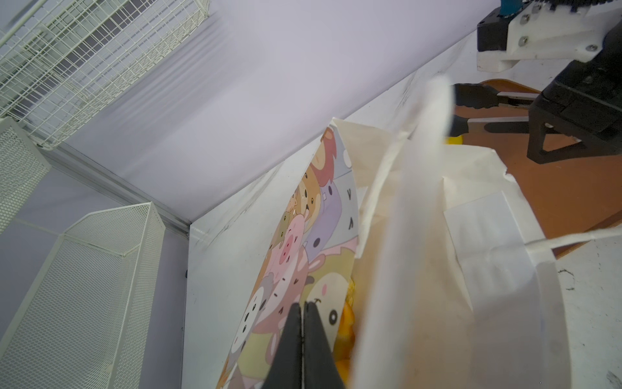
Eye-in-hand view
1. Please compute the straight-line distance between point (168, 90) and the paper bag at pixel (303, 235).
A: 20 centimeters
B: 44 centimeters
B
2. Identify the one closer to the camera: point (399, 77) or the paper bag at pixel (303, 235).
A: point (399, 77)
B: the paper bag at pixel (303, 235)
B
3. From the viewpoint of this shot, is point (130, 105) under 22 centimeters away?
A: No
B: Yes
A
